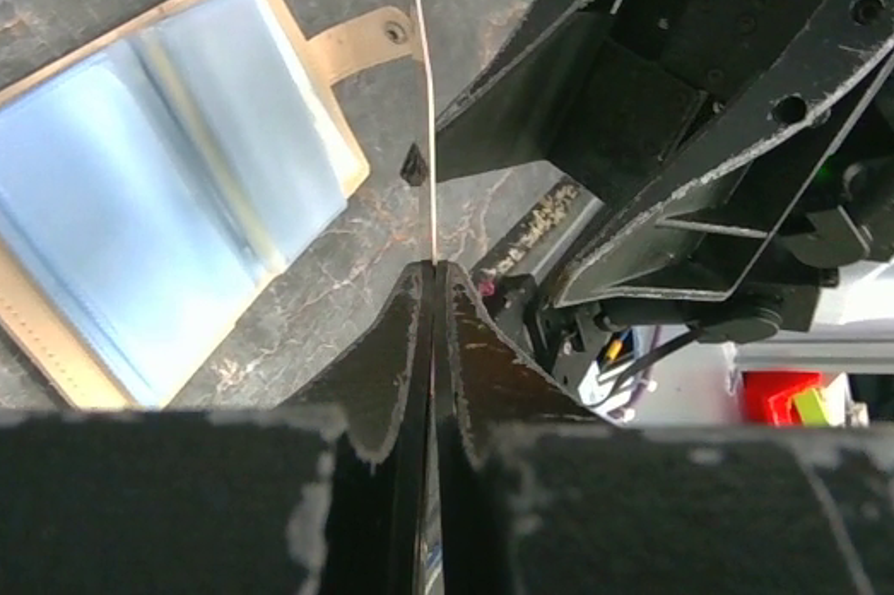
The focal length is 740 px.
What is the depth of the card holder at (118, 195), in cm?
23.5
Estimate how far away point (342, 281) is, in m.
0.314
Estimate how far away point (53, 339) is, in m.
0.205
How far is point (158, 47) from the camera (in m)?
0.242
